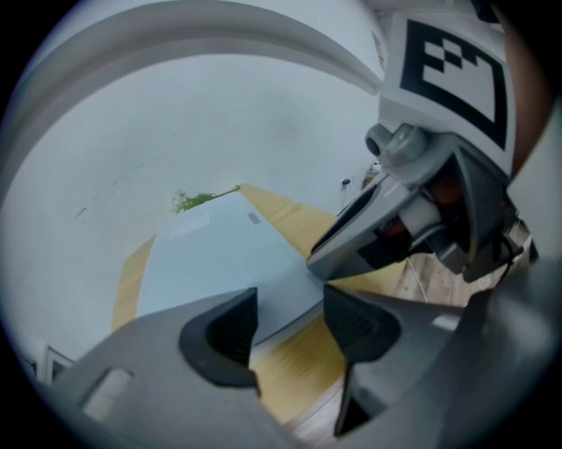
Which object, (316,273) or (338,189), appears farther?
(338,189)

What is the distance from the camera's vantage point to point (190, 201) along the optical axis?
36.3 cm

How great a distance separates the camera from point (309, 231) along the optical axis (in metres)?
0.253

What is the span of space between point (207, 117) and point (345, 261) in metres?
0.585

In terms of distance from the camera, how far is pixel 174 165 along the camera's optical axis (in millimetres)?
356

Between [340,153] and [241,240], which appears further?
[340,153]

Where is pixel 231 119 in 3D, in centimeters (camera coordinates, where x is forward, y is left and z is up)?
(41.5, 20.3, 40.2)

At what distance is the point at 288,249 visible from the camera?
16.3cm

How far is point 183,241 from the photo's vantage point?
18.6 cm

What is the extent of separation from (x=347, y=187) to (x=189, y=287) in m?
1.382

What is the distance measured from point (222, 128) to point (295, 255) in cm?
53.2

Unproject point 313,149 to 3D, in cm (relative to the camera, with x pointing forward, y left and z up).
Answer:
(74.6, -17.8, 45.8)

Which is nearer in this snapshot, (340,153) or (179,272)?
(179,272)

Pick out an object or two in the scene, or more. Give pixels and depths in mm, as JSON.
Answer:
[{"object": "folder", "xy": [219, 254], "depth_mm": 159}]

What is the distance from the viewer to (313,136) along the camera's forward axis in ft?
2.316

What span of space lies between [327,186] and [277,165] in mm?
499

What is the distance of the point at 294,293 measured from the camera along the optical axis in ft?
0.386

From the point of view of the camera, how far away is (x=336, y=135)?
846 mm
